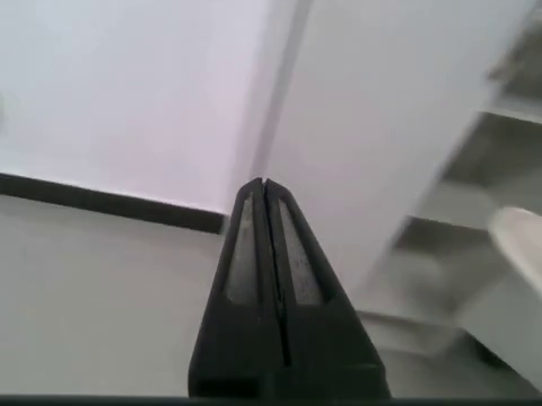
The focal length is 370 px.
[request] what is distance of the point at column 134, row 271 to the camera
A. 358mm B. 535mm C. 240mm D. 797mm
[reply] D
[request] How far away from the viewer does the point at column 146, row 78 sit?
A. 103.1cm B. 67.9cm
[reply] B
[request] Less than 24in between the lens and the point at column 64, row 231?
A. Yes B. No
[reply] B
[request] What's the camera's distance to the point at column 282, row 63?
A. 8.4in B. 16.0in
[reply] B
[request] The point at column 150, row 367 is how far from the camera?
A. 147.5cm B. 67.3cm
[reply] B
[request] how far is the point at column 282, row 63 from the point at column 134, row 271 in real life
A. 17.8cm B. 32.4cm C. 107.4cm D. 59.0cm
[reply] D
